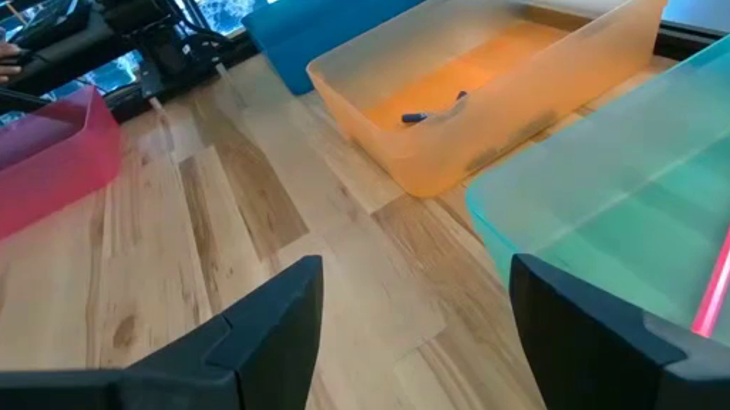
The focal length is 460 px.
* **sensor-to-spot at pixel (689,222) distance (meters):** 0.253
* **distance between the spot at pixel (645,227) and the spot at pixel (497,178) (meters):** 0.100
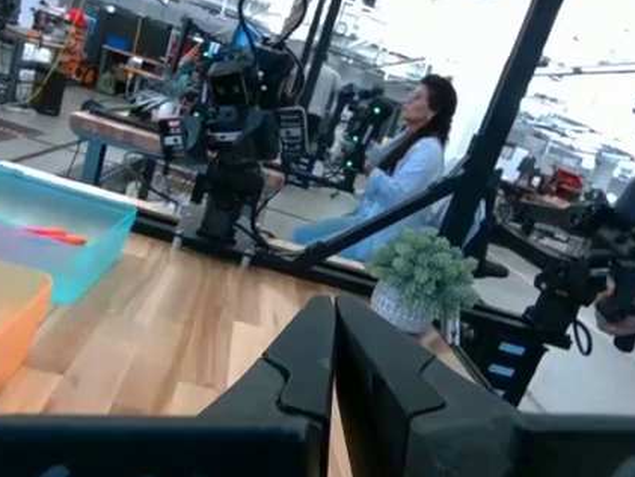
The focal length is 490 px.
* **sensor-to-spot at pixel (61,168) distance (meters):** 3.519
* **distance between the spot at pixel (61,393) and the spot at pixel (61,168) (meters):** 3.644
